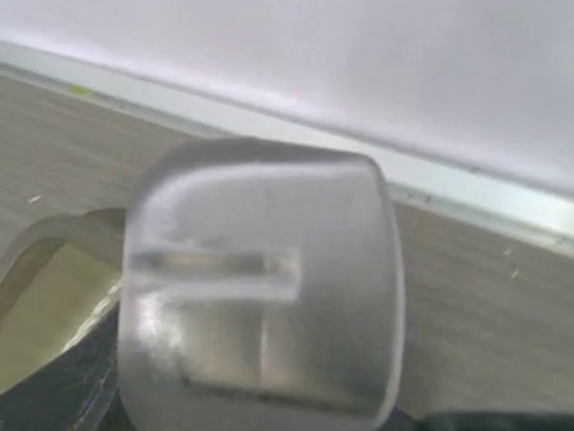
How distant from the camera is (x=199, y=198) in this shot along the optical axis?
0.239 feet

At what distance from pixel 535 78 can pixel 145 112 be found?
30.1 cm

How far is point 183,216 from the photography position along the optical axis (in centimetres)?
7.2

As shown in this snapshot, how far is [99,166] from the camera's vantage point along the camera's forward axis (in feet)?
1.62

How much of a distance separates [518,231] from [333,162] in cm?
33.2

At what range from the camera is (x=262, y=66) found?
41.7cm

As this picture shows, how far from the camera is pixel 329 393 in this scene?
0.07 metres

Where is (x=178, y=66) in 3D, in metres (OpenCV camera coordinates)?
(-0.083, -0.113, 0.485)

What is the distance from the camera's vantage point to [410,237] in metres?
0.40

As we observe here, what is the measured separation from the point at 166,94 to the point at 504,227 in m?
0.27

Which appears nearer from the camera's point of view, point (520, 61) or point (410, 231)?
point (520, 61)

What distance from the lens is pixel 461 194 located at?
15.83 inches

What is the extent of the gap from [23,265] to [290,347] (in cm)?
33.2

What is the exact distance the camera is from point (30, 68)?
1.856ft

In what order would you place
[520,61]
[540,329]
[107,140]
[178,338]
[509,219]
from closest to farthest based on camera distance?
[178,338], [520,61], [540,329], [509,219], [107,140]

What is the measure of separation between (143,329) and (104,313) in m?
0.39

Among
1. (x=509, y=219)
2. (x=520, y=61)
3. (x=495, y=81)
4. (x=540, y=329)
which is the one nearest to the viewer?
(x=520, y=61)

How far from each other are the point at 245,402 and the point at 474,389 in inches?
12.52

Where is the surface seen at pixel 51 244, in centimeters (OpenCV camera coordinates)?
(-13.6, 1.7, 36.0)

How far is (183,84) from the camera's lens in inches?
19.60

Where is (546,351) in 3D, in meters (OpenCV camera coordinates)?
(0.137, 0.072, 0.355)

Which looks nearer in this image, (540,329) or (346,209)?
(346,209)
